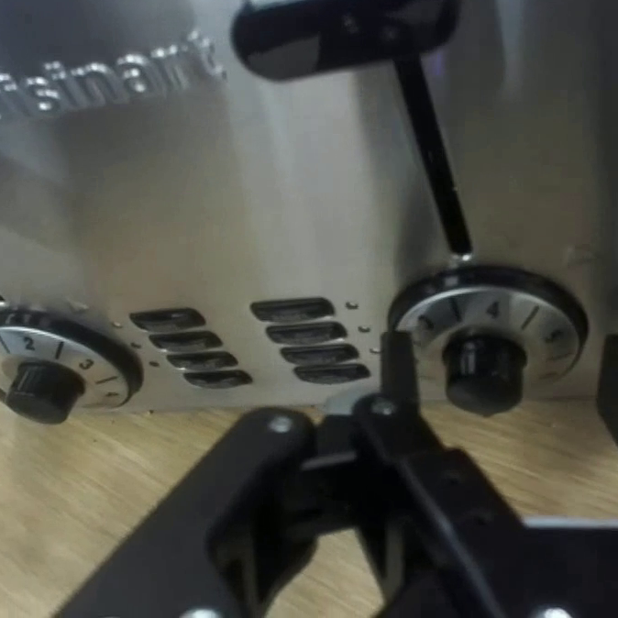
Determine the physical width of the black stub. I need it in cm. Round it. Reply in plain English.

About 2cm across.

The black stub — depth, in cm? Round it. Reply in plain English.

Looks like 16cm.

